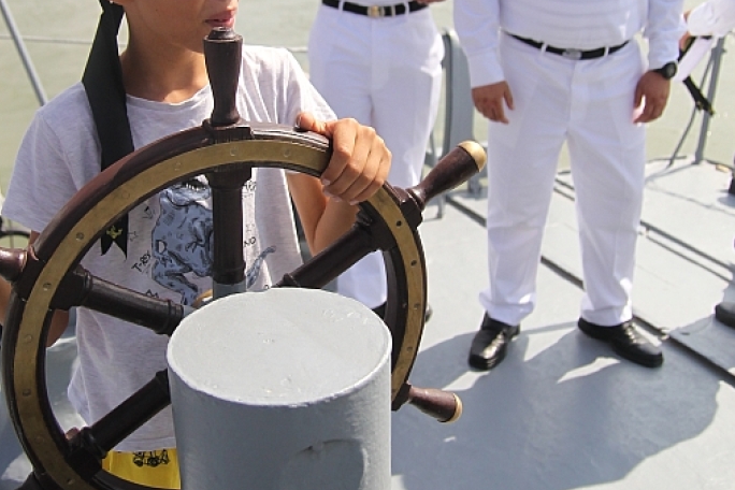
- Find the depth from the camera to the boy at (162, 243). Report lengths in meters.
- About 1.471 m.
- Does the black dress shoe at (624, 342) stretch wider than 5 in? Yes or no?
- No.
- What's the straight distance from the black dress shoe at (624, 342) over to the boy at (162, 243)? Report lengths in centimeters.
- About 176.2 cm.
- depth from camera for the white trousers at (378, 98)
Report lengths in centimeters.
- About 317.4 cm.
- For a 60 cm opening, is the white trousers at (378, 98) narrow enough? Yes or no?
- Yes.
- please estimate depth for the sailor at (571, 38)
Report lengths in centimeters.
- About 267.4 cm.
